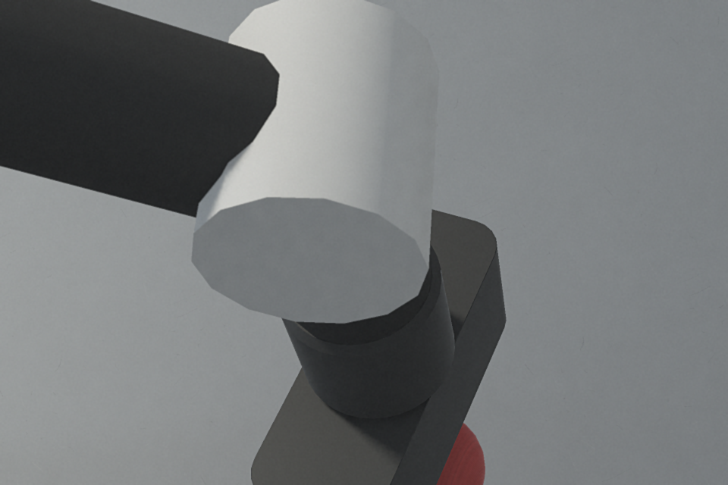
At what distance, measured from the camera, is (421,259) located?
1.181 feet

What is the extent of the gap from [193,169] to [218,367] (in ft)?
1.45

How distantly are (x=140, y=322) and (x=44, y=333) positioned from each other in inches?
2.55

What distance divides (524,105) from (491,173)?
0.07 metres

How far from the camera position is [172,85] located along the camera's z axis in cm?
34.8

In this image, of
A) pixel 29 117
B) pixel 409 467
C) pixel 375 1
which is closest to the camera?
pixel 29 117

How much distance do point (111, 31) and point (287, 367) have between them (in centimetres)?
45.5

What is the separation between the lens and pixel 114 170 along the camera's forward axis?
1.158 feet

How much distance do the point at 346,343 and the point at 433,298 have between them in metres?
0.04

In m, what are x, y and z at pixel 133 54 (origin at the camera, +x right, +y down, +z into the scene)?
(-0.067, -0.055, 0.347)

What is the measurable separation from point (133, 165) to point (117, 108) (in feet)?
0.06

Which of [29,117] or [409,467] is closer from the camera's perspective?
[29,117]

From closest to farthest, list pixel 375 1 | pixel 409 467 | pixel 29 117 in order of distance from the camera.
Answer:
pixel 29 117
pixel 409 467
pixel 375 1

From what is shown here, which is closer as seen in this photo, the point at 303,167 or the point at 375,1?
the point at 303,167

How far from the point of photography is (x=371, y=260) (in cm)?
36.2

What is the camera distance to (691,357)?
76.9 centimetres

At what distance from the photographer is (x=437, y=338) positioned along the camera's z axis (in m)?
0.45

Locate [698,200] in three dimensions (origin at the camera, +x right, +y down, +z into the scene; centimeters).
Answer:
(23.3, -2.9, 83.5)

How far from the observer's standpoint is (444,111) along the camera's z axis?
890 millimetres

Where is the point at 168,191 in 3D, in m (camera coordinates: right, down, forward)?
(-0.059, -0.015, 0.359)

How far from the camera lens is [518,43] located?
3.027 ft

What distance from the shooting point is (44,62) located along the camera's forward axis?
0.34 meters
